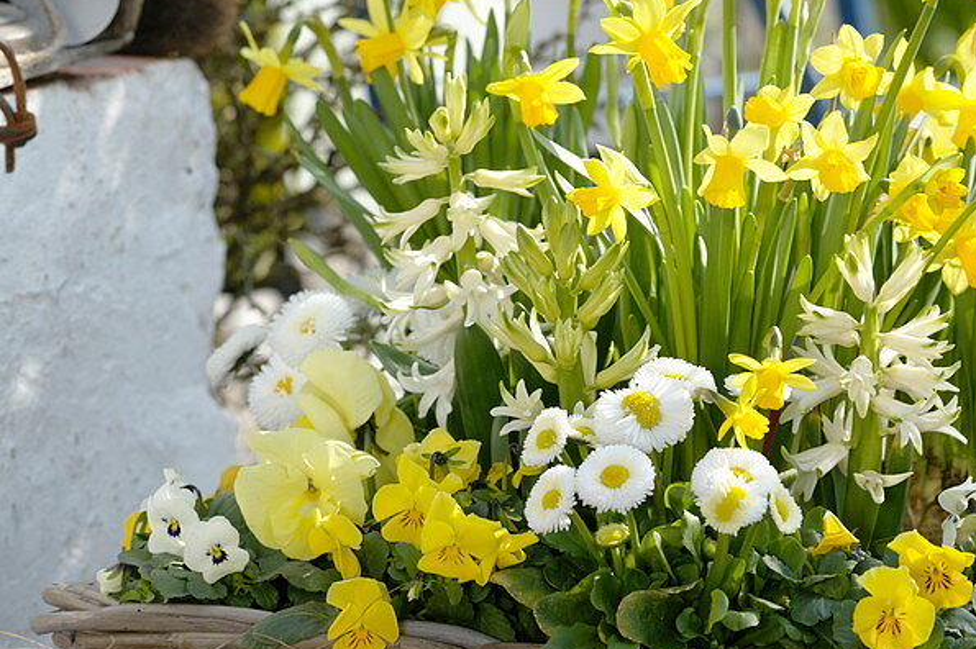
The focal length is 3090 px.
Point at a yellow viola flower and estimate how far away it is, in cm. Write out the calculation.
Location: (301, 487)
Opposite edges: (245, 517), (366, 453)
Apparent size = √((366 - 245)² + (517 - 453)²) = 137 px
Real size ≈ 5.8 cm
Distance from the camera = focal length · real size / apparent size = 3090 · 5.8 / 137 = 130.8 cm
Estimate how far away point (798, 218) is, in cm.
132.9
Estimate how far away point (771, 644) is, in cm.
126.9
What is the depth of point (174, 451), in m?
1.626
